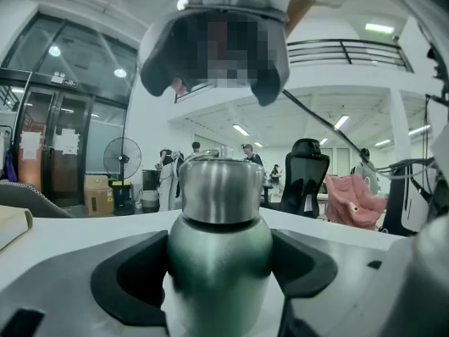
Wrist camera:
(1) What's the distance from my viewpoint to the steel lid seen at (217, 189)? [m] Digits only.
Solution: 0.07
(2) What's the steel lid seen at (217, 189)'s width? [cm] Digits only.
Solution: 5
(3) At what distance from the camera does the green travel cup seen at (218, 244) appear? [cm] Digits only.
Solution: 7
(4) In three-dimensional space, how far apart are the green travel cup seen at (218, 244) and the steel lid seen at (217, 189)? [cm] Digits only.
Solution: 3
